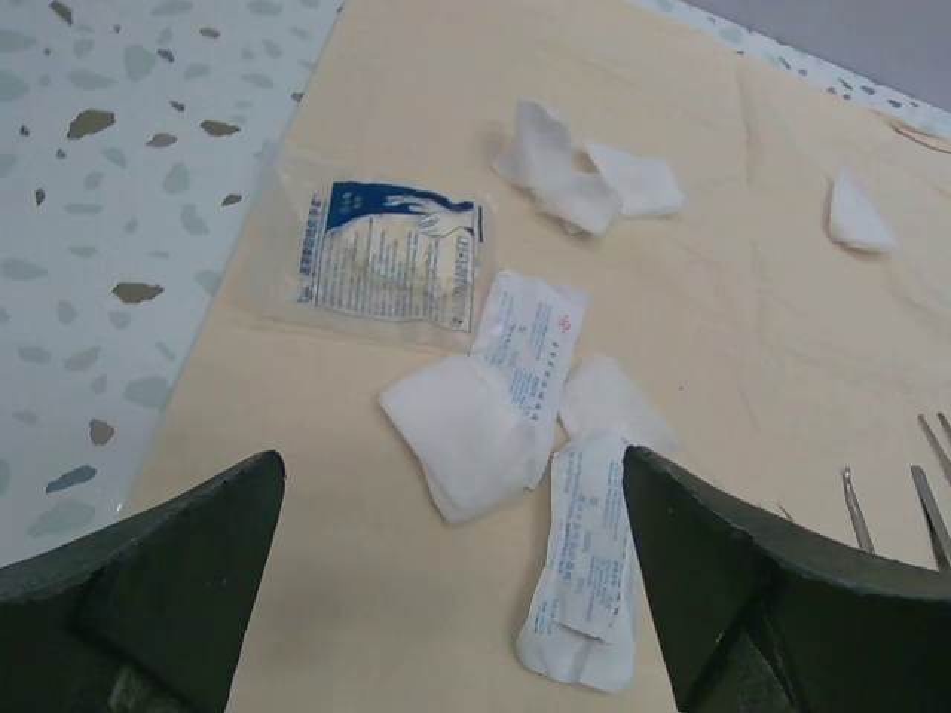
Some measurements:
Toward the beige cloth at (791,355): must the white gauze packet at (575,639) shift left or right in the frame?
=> Right
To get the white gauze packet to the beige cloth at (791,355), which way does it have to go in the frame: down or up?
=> Up
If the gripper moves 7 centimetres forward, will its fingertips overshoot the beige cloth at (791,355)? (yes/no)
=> No
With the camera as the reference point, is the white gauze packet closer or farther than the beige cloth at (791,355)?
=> Closer
